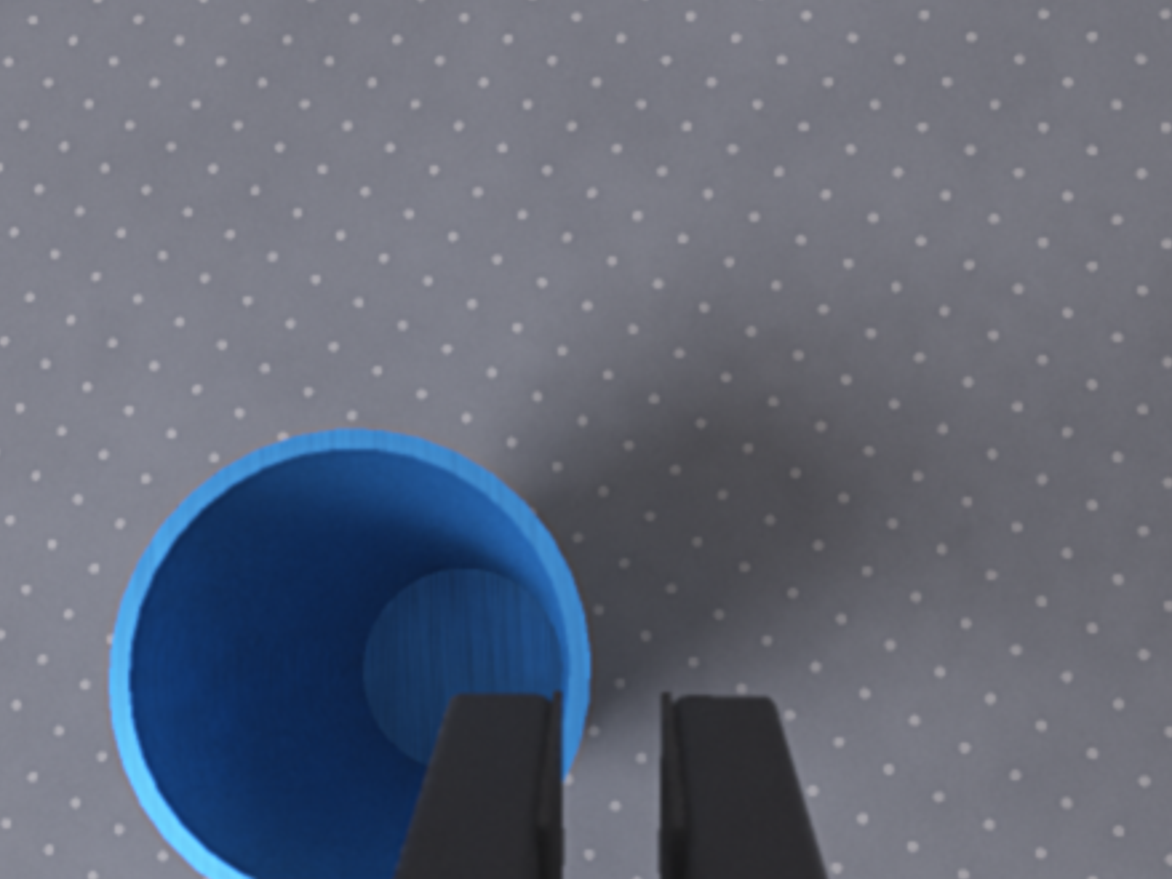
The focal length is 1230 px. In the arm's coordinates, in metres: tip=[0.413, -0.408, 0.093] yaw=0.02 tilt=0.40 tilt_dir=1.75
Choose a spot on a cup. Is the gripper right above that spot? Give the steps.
Cup: pixel (329, 647)
Spot straight below the gripper: (651, 725)
Gap right in the picture ≈ -0.068 m
Gap up in the picture ≈ 0.016 m
Picture right, in the arm's axes = (cos(yaw), sin(yaw)) = (cos(0.02), sin(0.02)) = (1.000, 0.020)
Picture up, in the arm's axes = (-sin(yaw), cos(yaw)) = (-0.020, 1.000)
Move = gap right * picture right + gap up * picture up = -0.068 * (1.000, 0.020) + 0.016 * (-0.020, 1.000) = (-0.068, 0.015) m
Target = tip + move = (0.413, -0.408) + (-0.068, 0.015) = (0.345, -0.393) m
Length of the move = sqrt((-0.068)^2 + 0.015^2) = 0.070 m
Lined up (within 0.02 m)? 0.070 >= 0.02, so no
